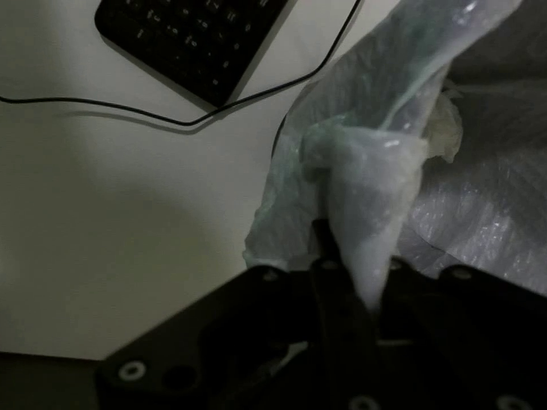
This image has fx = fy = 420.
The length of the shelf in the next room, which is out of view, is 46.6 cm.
Q1. Judging by depth only, is the point at 125,372 nearer to the viewer than the point at 110,295? Reply YES or NO.
A1. YES

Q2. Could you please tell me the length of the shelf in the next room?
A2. The shelf in the next room is 46.6 cm long.

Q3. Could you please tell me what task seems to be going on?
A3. Handling a plastic bag

Q4. What is the distance between the point at 110,295 and the spot @ 371,193, measured point to point?
A4. 46.4 centimetres

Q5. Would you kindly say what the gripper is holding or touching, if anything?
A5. The gripper appears to be holding a piece of thin, translucent plastic.

Q6. I need to know: is the point at 204,300 nearer the camera than the point at 146,95 is? Reply YES or NO.
A6. YES

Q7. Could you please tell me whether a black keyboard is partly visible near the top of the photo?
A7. Yes, part of a black keyboard is visible near the top.

